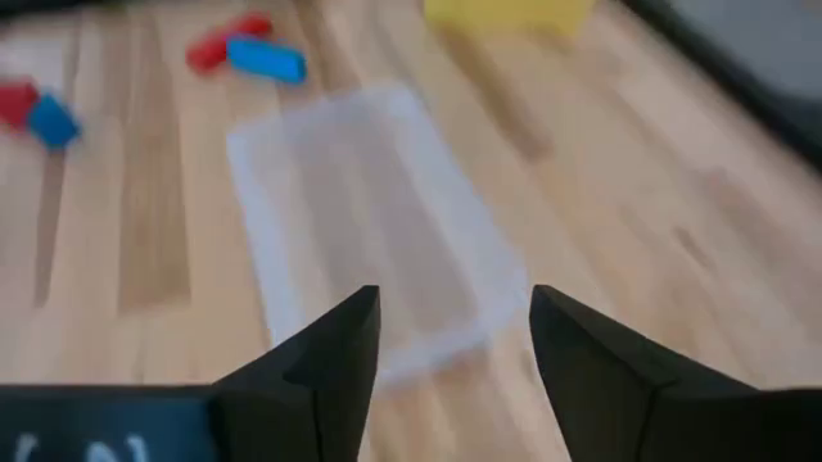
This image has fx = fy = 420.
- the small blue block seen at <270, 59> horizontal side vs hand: Left.
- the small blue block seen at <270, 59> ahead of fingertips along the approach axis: 33.8 cm.
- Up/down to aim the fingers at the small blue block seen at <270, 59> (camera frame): Up.
